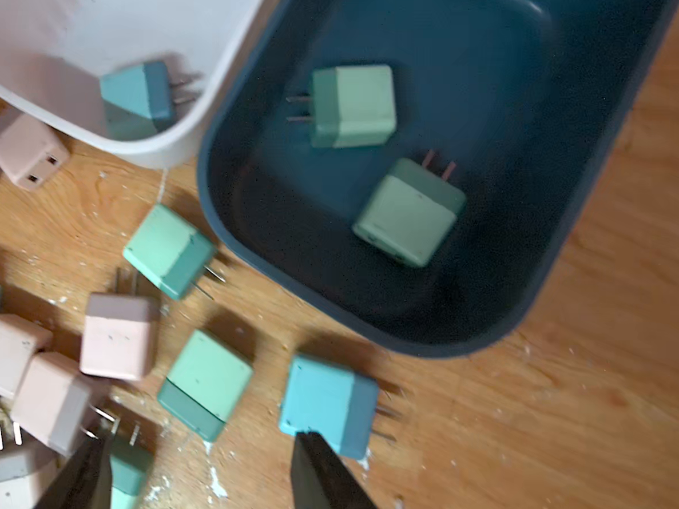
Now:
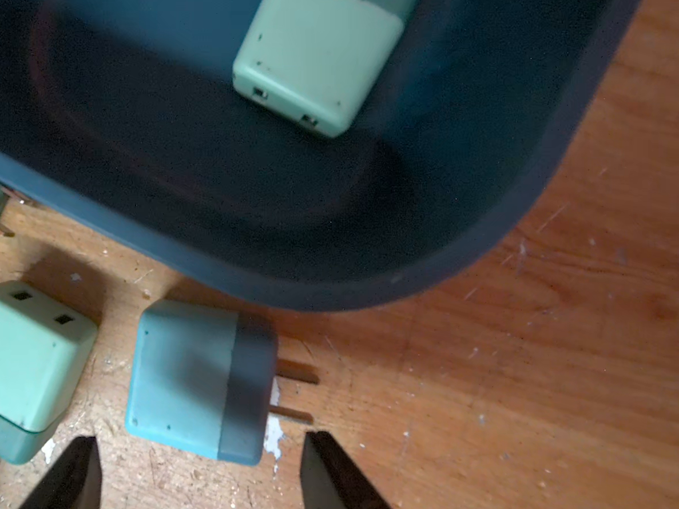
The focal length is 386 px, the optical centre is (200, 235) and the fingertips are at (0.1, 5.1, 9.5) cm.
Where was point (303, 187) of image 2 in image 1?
[390, 293]
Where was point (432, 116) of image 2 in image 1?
[470, 263]
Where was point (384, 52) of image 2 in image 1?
[446, 230]
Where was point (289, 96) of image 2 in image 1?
[391, 244]
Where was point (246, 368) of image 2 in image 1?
[359, 399]
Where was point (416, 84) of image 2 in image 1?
[460, 245]
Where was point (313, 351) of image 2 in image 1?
[392, 398]
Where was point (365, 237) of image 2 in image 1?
[434, 327]
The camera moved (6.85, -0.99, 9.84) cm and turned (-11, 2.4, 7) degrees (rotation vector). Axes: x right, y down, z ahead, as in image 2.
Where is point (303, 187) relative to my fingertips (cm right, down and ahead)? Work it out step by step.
Match in image 1: (390, 293)
Lens distortion: small
Corrected for the turn = (390, 293) rotated by (11, -2.4, -7) degrees = (371, 196)
Disparity in x = 371 - 303 = 68 px
Pixels from centre = 371 - 200 = 171 px
Depth = (focal length * move right - pixels from centre * move ahead) / disparity = (386 * 6.85 - 171 * 9.84) / 68 = (2644.1 - 1682.64) / 68 = 961.46 / 68 = 14.1 cm
Right of the camera: about 3.8 cm
Down from the camera: about -1.6 cm
From the fingertips = (right, down, depth) - fingertips = (3.8, -1.6, 14.1) - (0.1, 5.1, 9.5) = (3.7, -6.7, 4.6) cm
Between the fingers? no
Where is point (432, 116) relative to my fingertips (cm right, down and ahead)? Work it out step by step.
Match in image 1: (470, 263)
Lens distortion: small, but non-square pixels can throw off triangulation
Depth by eye: about 12.3 cm
Right of the camera: about 7.4 cm
Down from the camera: about -3.5 cm
From the fingertips = (right, down, depth) - fingertips = (7.4, -3.5, 12.3) - (0.1, 5.1, 9.5) = (7.3, -8.6, 2.8) cm
Between the fingers? no
